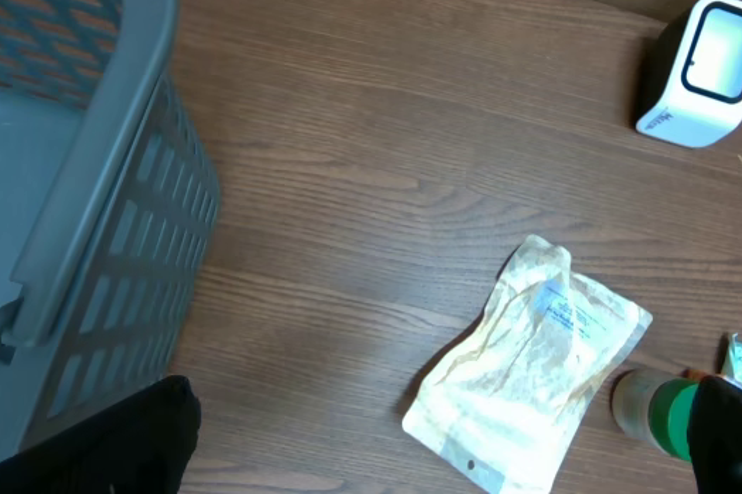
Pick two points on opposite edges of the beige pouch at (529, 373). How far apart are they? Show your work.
Real size ≈ 12.2 cm
Edge pixels: (473, 333), (584, 412)
Size in pixels = √((584 - 473)² + (412 - 333)²) = 136 px
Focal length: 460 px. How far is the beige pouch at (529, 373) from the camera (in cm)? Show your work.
Depth = focal length · real size / size in pixels = 460 · 12.2 / 136 = 41.3 cm
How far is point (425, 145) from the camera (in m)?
0.463
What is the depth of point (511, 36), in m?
0.494
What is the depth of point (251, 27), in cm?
45.3
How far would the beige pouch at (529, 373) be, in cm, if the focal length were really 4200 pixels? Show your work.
Depth = focal length · real size / size in pixels = 4200 · 12.2 / 136 = 376.8 cm
